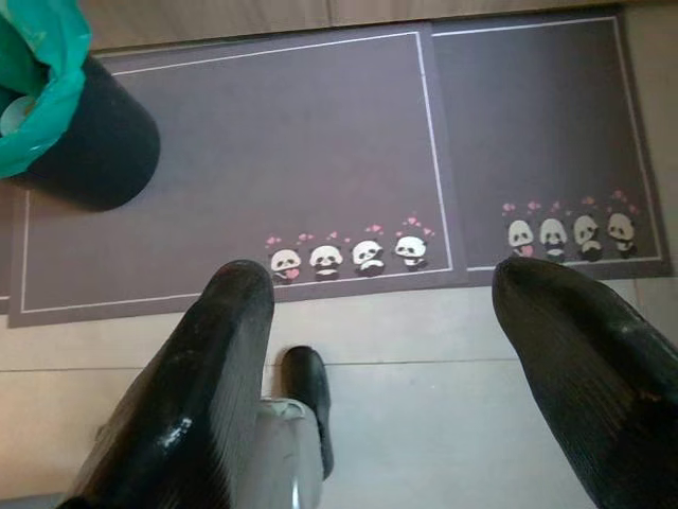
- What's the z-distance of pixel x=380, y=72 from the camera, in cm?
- Around 72.8 cm.
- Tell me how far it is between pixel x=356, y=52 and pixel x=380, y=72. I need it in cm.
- Around 5.7 cm.
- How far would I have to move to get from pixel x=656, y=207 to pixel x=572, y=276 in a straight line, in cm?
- Around 73.1 cm.
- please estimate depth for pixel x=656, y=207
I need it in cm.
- Around 66.0 cm.
